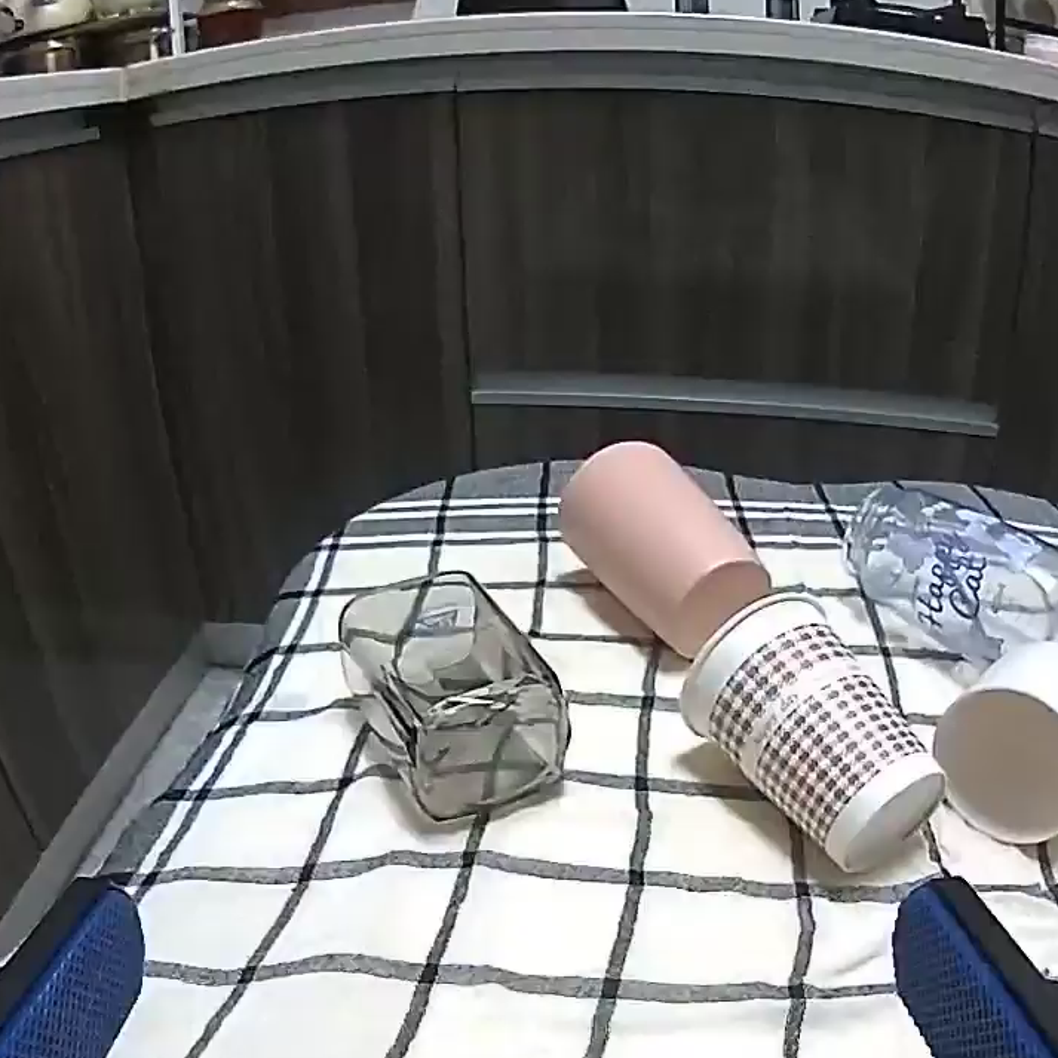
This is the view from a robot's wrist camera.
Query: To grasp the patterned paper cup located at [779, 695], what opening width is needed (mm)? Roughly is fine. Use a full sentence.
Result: From the image, the width of the patterned paper cup located at [779, 695] is estimated at 60 mm.
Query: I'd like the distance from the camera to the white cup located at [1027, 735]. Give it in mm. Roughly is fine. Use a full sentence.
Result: The depth at the white cup located at [1027, 735] is 302 mm.
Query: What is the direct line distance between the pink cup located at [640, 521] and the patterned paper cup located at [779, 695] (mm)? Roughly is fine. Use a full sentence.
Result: The segment joining the pink cup located at [640, 521] and the patterned paper cup located at [779, 695] has a length of 141 mm.
